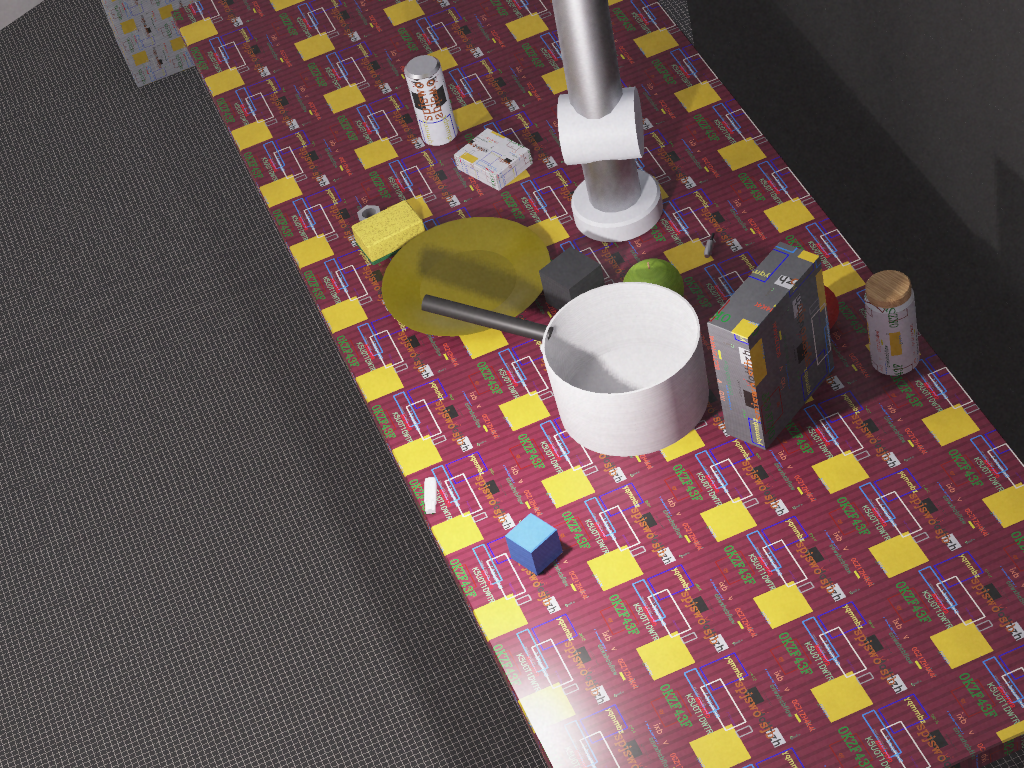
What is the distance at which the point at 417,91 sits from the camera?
3417 mm

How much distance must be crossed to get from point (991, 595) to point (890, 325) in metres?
0.381

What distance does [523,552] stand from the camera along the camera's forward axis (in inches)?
113.03

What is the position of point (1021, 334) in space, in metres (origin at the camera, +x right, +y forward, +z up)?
(0.704, 3.291, 0.068)

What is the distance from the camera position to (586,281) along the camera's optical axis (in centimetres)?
315.8

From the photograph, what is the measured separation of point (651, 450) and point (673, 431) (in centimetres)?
3.7

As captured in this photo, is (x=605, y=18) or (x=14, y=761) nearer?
(x=605, y=18)

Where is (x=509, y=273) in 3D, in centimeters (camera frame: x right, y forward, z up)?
(-0.3, 326.6, 15.2)

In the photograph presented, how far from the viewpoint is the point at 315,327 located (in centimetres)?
434.9

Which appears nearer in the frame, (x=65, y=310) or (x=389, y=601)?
(x=389, y=601)

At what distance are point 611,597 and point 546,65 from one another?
3.418 ft

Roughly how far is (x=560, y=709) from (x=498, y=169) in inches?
37.01

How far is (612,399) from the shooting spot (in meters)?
2.918

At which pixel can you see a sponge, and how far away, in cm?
(387, 231), 332.3 cm

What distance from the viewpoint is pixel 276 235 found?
455.0 centimetres

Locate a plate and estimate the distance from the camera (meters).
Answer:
(465, 272), 3.284 meters

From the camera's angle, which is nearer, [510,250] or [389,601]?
[510,250]

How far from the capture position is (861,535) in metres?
2.837

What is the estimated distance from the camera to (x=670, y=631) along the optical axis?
2.789m
